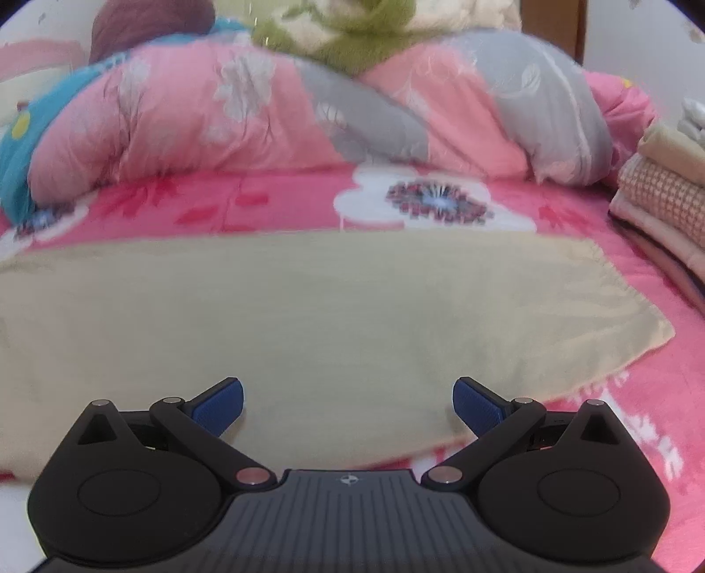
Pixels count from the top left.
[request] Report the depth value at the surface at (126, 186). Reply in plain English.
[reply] The estimated depth of the surface at (126, 186) from the camera is 41.1cm.
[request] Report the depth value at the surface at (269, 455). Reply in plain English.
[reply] The estimated depth of the surface at (269, 455) from the camera is 13.8cm.
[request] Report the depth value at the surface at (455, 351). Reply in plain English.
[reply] The estimated depth of the surface at (455, 351) from the camera is 19.1cm.
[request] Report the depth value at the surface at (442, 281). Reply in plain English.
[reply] The estimated depth of the surface at (442, 281) from the camera is 24.2cm.
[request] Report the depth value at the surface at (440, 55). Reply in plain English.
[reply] The estimated depth of the surface at (440, 55) from the camera is 34.2cm.
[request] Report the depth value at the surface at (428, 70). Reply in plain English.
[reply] The estimated depth of the surface at (428, 70) from the camera is 35.5cm.
